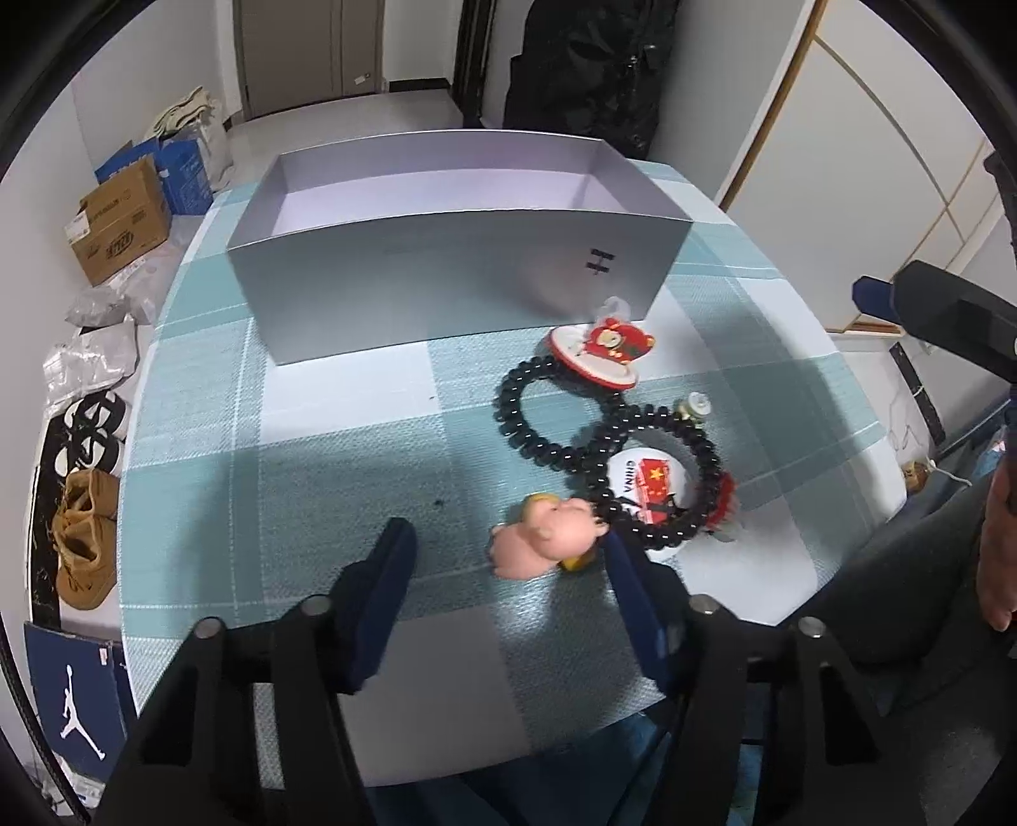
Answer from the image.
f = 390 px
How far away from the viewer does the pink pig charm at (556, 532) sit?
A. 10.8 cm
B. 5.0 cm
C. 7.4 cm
A
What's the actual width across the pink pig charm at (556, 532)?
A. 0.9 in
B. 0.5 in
A
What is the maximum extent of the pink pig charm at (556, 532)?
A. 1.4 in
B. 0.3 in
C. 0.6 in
A
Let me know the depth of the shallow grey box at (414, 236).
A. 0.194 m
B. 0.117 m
B
